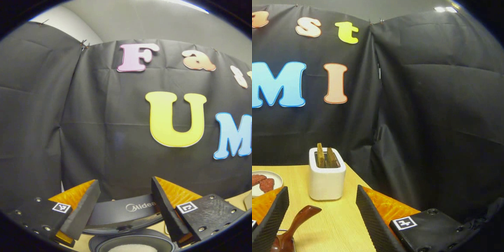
Distance from the white toaster located at (326, 181) to the wooden spoon located at (300, 221)?
a) 3.9 cm
b) 7.0 cm
c) 12.5 cm
d) 22.3 cm
d) 22.3 cm
Between the wooden spoon located at (300, 221) and the surface at (289, 100), what's closest to the camera?
a) the surface at (289, 100)
b) the wooden spoon located at (300, 221)
b) the wooden spoon located at (300, 221)
Is it the case that the white toaster located at (326, 181) is closer to the camera than the surface at (358, 167)?
a) Yes
b) No
a) Yes
Measure the surface at (314, 179) to the surface at (382, 162), straight line.
a) 36.7 cm
b) 56.3 cm
c) 15.6 cm
d) 23.9 cm
b) 56.3 cm
Say the depth of the surface at (314, 179).
a) 73.8 cm
b) 36.5 cm
b) 36.5 cm
Distance of the surface at (382, 162) from the lens?
a) 87.7 cm
b) 23.6 cm
c) 36.5 cm
d) 56.6 cm
a) 87.7 cm
Tell me how far into the scene the surface at (409, 166) sits, measured from the camera.
a) 80.9 cm
b) 147.1 cm
a) 80.9 cm
